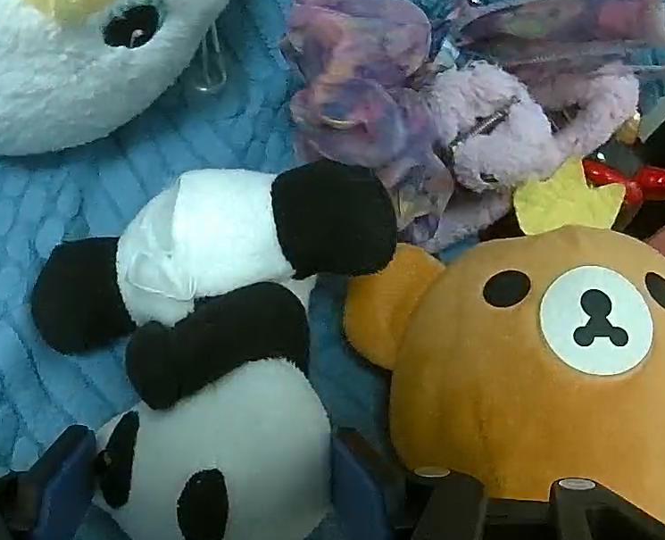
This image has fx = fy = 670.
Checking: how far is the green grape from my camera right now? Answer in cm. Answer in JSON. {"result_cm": null}
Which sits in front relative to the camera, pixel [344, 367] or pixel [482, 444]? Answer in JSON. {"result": "pixel [482, 444]"}
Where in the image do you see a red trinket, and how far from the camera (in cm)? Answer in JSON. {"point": [639, 177], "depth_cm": 24.3}
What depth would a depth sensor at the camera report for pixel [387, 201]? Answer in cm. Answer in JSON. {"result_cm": 17.8}
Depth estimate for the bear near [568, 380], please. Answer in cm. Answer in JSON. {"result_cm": 16.6}
